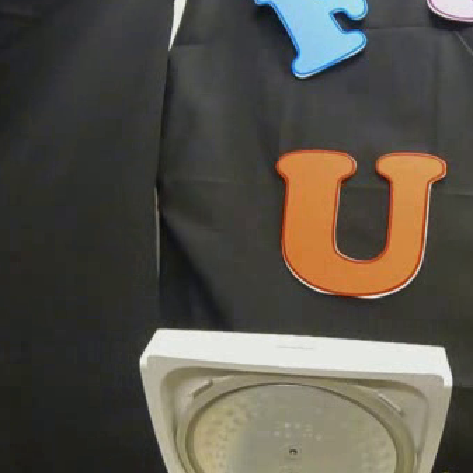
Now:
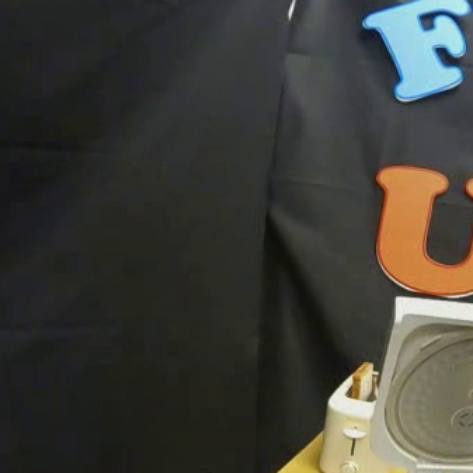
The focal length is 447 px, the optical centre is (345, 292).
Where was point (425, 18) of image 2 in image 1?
out of view
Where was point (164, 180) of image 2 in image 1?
[39, 199]
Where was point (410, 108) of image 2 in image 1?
[310, 85]
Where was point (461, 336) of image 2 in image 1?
[234, 377]
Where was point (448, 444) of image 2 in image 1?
out of view
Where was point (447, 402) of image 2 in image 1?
[255, 456]
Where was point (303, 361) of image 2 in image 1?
hidden
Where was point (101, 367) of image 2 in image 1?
[0, 395]
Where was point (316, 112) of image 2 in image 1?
[209, 104]
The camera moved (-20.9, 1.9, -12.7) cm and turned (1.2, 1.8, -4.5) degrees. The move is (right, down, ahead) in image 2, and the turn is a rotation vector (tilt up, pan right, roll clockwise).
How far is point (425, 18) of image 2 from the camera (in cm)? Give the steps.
Match in image 1: out of view, so can't triangulate
Depth ~ 88.7 cm
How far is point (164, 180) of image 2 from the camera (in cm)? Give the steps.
Match in image 1: (39, 199)
Lens distortion: too large to triangulate
Depth ~ 75.2 cm
